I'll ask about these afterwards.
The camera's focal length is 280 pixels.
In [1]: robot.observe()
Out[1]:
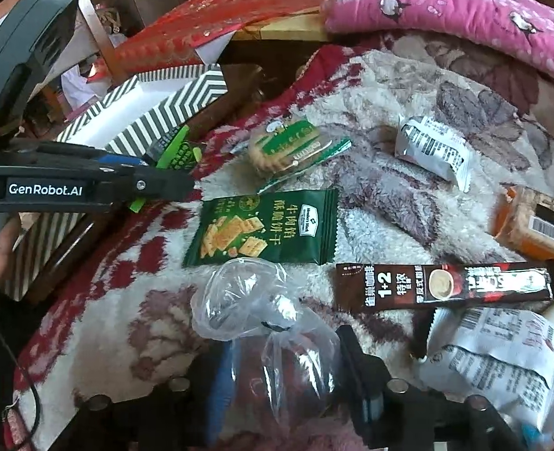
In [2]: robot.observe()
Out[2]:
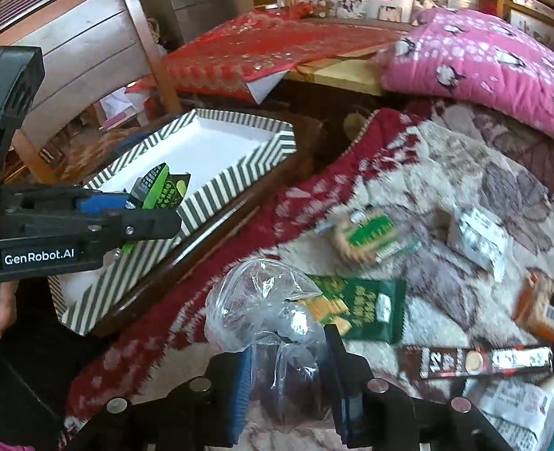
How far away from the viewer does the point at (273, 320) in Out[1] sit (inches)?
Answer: Its depth is about 4.0 inches.
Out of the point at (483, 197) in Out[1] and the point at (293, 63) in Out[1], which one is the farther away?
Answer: The point at (293, 63) in Out[1].
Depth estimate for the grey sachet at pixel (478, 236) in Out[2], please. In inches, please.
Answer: The camera is 8.0 inches from the grey sachet at pixel (478, 236) in Out[2].
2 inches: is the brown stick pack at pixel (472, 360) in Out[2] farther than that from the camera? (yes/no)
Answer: yes
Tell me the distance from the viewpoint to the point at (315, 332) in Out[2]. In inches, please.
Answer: 4.2 inches from the camera.
